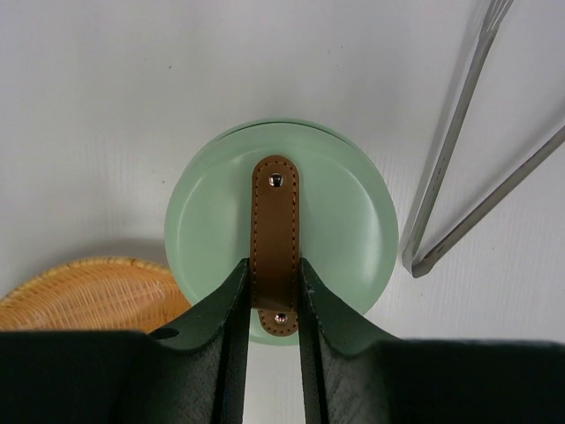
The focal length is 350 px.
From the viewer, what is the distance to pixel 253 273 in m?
0.120

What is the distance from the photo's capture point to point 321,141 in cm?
14.6

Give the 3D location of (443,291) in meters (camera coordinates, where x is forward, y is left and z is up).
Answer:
(0.349, -0.164, -0.077)

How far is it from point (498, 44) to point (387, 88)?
0.105 m

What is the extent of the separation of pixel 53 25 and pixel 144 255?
224 millimetres

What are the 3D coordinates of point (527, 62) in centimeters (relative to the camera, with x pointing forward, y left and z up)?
(30.8, -22.1, 13.7)

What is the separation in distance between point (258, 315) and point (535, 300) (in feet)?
1.111

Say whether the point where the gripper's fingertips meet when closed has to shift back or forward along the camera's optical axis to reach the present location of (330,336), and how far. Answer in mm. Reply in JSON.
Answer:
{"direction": "back", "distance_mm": 79}

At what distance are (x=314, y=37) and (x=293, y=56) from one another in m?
0.025

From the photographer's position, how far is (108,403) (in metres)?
0.030

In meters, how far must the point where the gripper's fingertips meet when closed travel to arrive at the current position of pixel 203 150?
0.057

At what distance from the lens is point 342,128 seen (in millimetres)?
320

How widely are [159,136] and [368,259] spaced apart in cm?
24.4

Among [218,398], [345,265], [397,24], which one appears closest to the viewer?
[218,398]

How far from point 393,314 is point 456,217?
11.5 cm

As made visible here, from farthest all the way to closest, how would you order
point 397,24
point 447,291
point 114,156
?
point 447,291, point 114,156, point 397,24

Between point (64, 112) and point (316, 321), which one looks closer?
point (316, 321)

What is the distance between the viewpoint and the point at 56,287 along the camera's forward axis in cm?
33.3

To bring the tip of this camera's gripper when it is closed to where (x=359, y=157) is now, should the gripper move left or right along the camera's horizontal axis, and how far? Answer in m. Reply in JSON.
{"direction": "right", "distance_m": 0.037}

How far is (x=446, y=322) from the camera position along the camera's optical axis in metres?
0.355

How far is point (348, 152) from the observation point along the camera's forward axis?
0.148 m

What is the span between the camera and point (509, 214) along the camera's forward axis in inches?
13.12

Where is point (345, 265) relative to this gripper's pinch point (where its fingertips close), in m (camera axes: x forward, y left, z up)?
(0.008, -0.033, -0.003)

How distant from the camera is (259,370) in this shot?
0.365 m

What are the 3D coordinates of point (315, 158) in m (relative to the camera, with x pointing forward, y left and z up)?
(0.145, -0.014, 0.024)

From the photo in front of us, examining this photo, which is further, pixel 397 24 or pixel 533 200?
pixel 533 200

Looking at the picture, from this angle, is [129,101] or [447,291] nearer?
[129,101]
